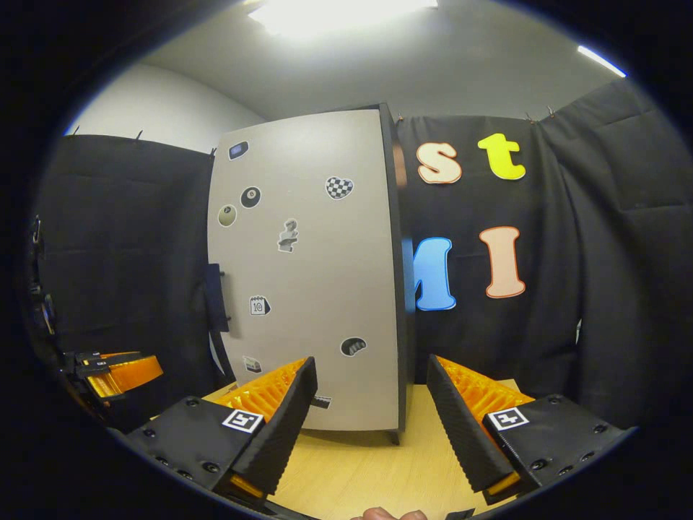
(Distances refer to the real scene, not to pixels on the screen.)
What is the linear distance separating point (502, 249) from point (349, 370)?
688mm

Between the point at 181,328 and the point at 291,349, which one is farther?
the point at 181,328

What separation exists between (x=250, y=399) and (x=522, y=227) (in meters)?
0.876

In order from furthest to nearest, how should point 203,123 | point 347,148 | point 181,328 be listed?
1. point 203,123
2. point 181,328
3. point 347,148

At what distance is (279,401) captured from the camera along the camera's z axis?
0.086m

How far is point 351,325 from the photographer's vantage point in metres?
0.283

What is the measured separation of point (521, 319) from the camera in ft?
2.050

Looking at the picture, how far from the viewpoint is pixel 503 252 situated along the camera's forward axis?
66.1 cm

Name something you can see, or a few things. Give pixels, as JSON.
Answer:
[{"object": "handle", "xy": [214, 296]}]

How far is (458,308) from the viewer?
722 mm

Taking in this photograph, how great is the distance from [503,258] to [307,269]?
0.690 meters

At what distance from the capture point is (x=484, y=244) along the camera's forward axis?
27.11 inches

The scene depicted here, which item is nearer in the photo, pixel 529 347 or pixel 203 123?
pixel 529 347

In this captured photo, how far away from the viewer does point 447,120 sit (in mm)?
722

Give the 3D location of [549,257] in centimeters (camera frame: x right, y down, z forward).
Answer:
(70.7, -1.6, 57.9)

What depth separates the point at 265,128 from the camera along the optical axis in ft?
1.038

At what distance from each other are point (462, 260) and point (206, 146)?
1637mm

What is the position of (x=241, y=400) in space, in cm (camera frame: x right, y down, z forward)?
(-5.1, 7.2, 8.0)
